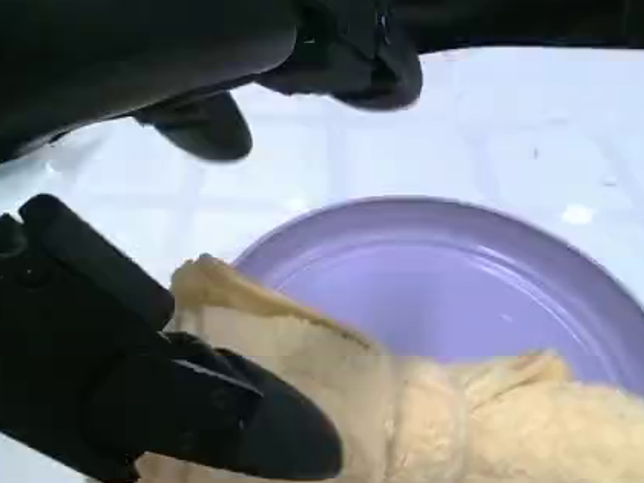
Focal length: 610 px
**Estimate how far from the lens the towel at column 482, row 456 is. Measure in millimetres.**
178

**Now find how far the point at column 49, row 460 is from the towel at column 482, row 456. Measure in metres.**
0.168

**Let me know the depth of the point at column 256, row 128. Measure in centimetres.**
41.3

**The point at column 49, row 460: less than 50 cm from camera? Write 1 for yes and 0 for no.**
1

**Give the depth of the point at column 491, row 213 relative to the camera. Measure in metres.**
0.318

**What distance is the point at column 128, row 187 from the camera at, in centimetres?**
36.5

